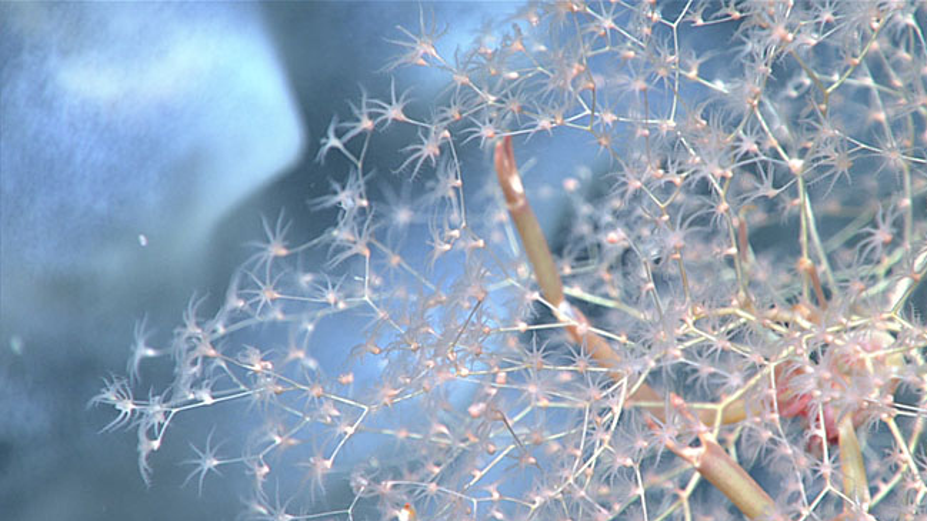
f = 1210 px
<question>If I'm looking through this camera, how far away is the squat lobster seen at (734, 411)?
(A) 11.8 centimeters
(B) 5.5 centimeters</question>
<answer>(A)</answer>
